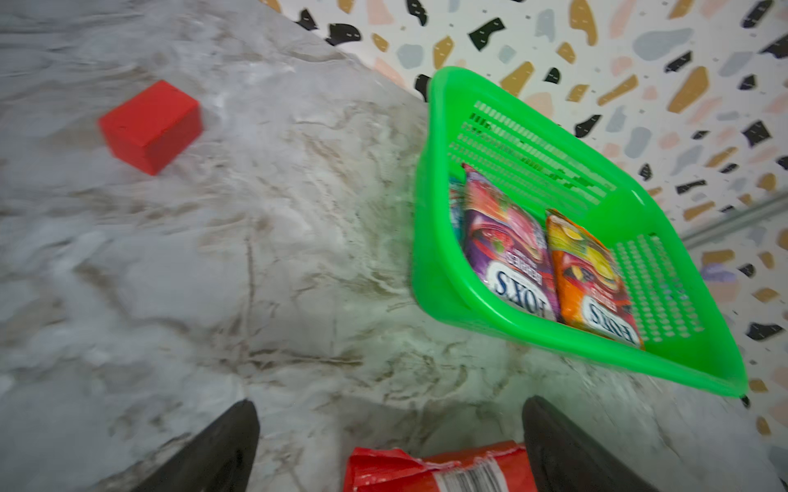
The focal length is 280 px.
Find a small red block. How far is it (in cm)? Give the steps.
Pixel: (148, 125)
Edge pixels: (116, 157), (186, 94)
Size in the image = sqrt((186 - 116)^2 + (157 - 94)^2) = 94 px
True size ≈ 6.2 cm
Distance from the camera = focal length * true size / size in the image = 280 * 6.2 / 94 = 18.5 cm
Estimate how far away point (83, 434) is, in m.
0.131
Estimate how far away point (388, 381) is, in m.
0.206
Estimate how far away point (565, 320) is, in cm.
26.3
